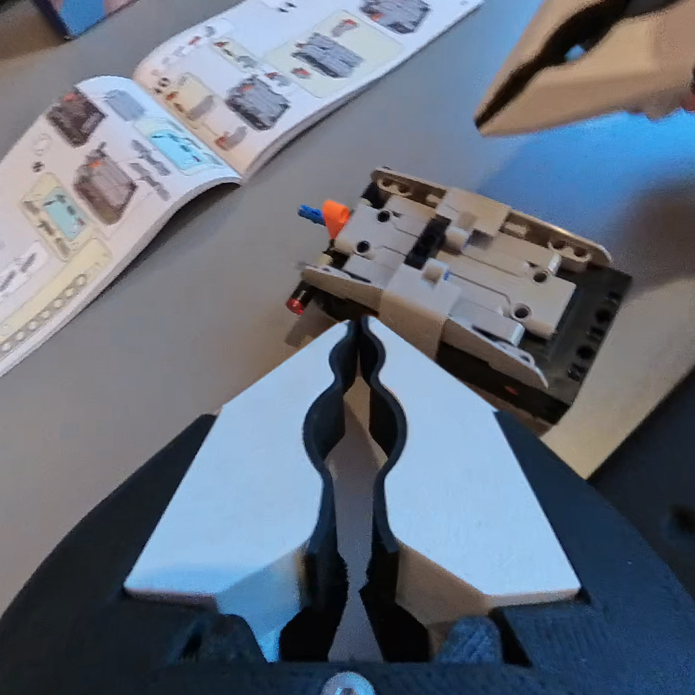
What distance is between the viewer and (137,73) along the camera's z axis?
0.32 metres

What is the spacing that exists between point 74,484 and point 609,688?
0.22 metres

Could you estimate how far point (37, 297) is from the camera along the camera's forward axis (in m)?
0.26

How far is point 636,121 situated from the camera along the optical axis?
0.785 ft

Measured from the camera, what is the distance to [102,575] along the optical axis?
67 mm

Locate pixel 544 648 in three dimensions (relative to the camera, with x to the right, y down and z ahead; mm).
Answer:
(24, 37, 56)

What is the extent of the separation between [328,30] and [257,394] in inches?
11.33

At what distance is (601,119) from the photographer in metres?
0.24

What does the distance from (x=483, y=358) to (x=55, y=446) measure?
0.19m

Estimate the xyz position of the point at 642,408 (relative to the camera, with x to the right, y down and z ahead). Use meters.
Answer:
(0.115, 0.024, 0.183)

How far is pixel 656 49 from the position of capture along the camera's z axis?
0.14m

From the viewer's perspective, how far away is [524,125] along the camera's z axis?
0.551 feet

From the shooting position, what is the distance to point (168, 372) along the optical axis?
22.6cm

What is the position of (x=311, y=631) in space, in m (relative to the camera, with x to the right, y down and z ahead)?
(-0.013, 0.103, 0.170)

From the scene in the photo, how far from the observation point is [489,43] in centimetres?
28.0
